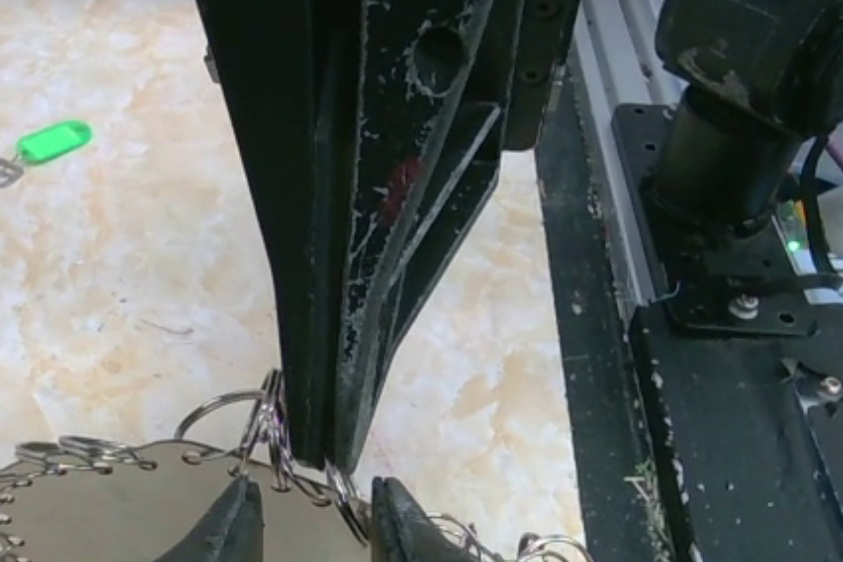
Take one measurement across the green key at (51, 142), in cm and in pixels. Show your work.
Physical size: about 4.7 cm
Opposite edges: (17, 156), (90, 128)
Size in the image = sqrt((90 - 17)^2 + (156 - 128)^2) = 78 px
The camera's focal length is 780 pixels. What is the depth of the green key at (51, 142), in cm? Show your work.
Depth = focal length * physical size / size in the image = 780 * 4.7 / 78 = 47.0 cm
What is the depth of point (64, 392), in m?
0.348
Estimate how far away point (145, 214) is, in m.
0.429
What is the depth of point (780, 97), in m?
0.322
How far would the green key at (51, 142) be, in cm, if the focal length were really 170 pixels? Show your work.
Depth = focal length * physical size / size in the image = 170 * 4.7 / 78 = 10.2 cm
